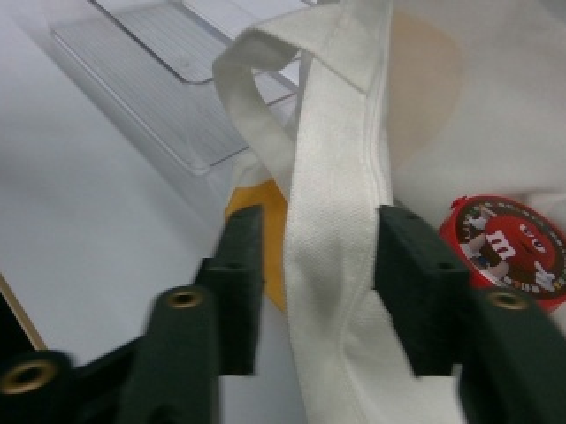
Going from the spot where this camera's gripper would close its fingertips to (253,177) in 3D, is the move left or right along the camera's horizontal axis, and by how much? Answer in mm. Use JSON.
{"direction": "left", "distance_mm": 27}

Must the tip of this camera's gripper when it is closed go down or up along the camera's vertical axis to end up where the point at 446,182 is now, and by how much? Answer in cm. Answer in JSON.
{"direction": "up", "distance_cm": 2.5}

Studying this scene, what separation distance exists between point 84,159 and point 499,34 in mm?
279

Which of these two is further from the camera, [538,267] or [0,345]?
[0,345]

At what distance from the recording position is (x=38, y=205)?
0.821ft

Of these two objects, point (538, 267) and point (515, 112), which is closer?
point (538, 267)

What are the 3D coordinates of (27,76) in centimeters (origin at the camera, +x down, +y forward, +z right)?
(-11.6, 33.0, -21.9)

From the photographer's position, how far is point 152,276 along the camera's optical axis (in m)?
0.230

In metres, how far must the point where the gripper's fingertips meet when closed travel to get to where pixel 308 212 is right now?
0.007

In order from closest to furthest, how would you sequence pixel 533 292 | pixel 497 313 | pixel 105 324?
pixel 497 313
pixel 533 292
pixel 105 324

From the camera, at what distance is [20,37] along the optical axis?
365mm

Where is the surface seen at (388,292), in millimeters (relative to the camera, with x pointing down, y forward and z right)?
(19, 92, 25)

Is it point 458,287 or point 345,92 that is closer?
point 458,287

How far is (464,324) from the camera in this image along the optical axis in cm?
7.2

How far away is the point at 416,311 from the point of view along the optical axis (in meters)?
0.078

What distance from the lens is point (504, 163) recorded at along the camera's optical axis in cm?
23.4

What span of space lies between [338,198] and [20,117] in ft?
0.962

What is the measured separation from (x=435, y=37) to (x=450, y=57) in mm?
14

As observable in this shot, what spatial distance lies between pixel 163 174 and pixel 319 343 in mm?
200

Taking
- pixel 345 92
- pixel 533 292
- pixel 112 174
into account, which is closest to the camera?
pixel 345 92

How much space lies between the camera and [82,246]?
236 millimetres

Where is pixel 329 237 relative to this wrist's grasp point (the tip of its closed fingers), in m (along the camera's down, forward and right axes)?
(0.001, 0.001, 0.004)

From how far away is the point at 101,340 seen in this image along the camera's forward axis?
20.3cm

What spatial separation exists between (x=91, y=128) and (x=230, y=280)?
27.7 centimetres

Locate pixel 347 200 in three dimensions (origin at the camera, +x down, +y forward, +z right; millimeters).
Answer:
(-3, 117, 20)

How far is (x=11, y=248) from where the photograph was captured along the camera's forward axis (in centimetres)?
23.0

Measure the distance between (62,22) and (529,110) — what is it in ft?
1.402
